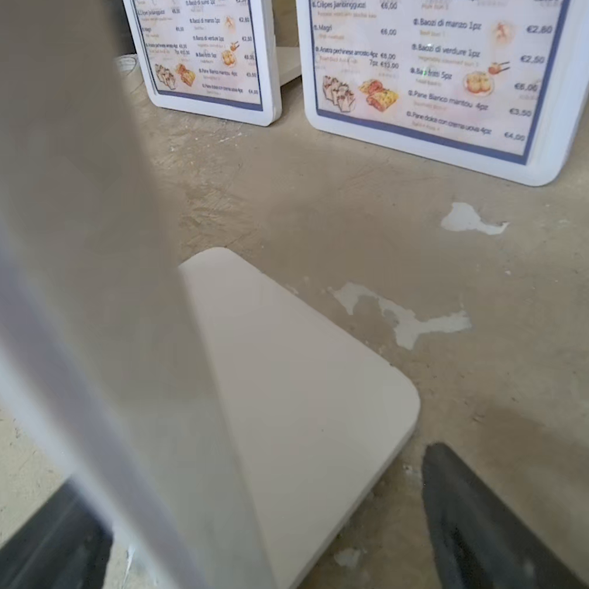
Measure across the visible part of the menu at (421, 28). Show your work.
Real size ≈ 13.5 cm
Opposite edges: (312, 28), (560, 28)
Size in the image = 560 - 312 = 248 px
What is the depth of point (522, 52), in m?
0.183
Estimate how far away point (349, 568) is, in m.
0.136
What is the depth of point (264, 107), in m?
0.314
